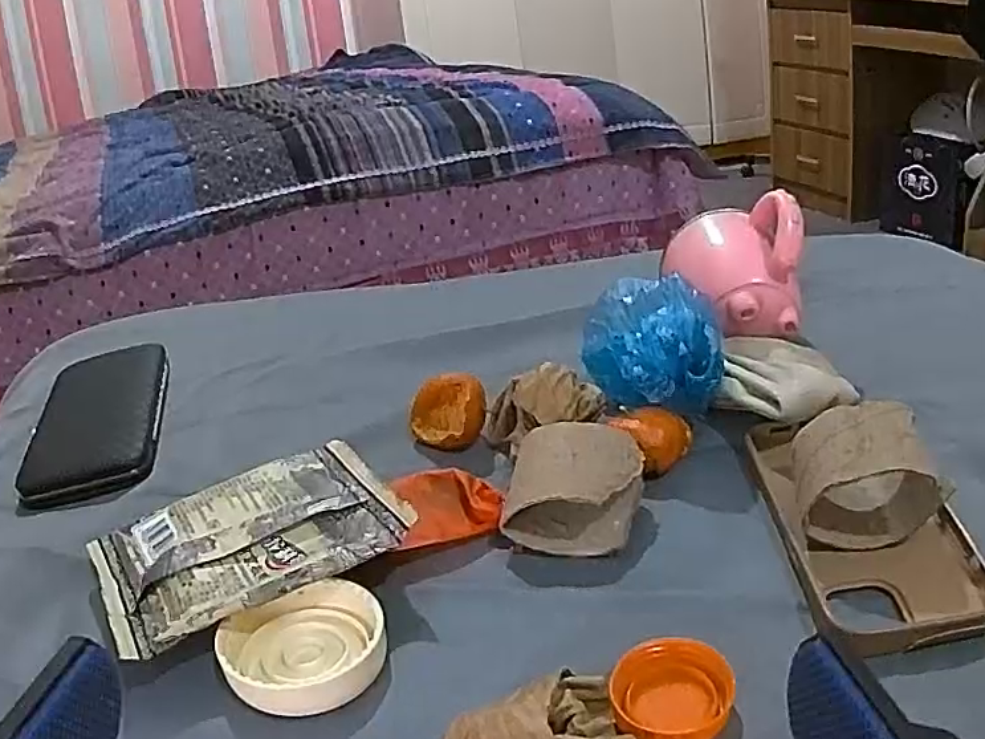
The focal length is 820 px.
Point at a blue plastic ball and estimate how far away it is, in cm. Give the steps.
Location: (652, 345)
Opposite edges: (647, 406), (660, 278)
Apparent span = √((660 - 647)² + (406 - 278)²) = 129 px
Real span ≈ 6.0 cm
Distance = focal length × real span / apparent span = 820 × 6.0 / 129 = 38.1 cm
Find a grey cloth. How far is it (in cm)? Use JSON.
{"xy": [782, 378], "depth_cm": 36.8}
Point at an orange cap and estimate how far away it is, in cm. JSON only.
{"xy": [672, 694], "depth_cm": 25.0}
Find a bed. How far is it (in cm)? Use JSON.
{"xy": [133, 235], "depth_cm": 114.6}
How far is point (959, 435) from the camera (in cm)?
35.4
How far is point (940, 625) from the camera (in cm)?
24.4
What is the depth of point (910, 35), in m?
1.824
